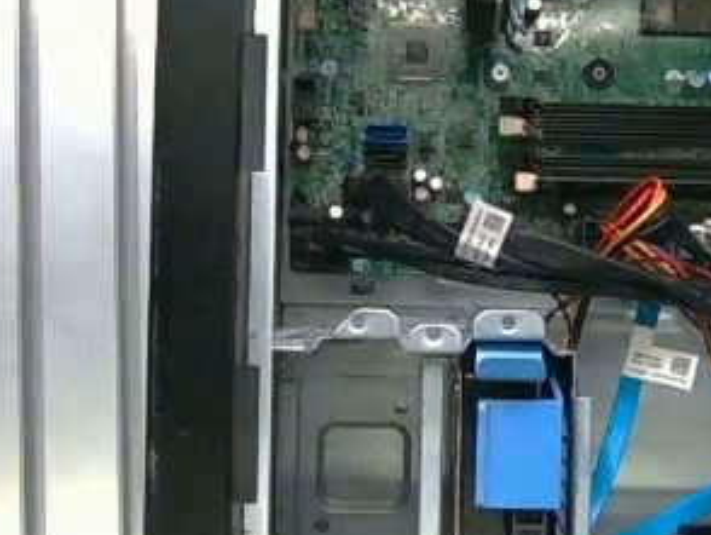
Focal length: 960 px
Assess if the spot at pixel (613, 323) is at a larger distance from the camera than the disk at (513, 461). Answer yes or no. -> yes
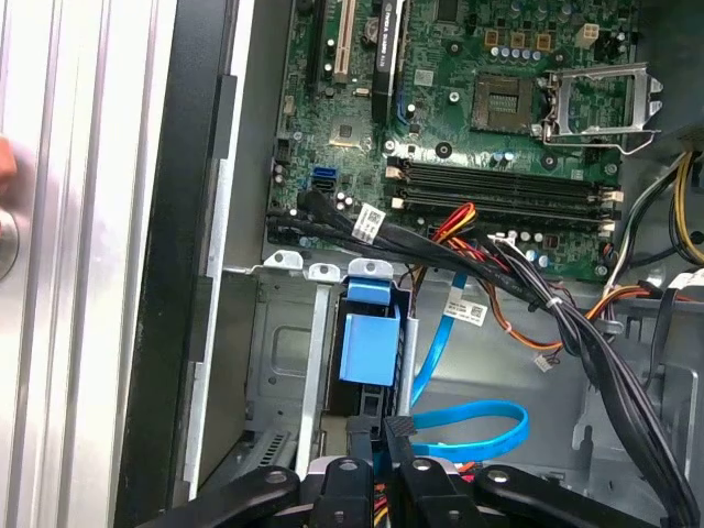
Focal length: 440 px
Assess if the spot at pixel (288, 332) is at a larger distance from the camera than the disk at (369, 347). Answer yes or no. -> yes
